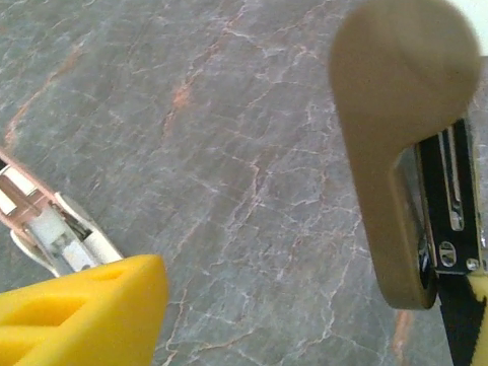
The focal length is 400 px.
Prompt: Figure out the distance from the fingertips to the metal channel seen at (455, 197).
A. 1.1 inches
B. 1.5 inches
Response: B

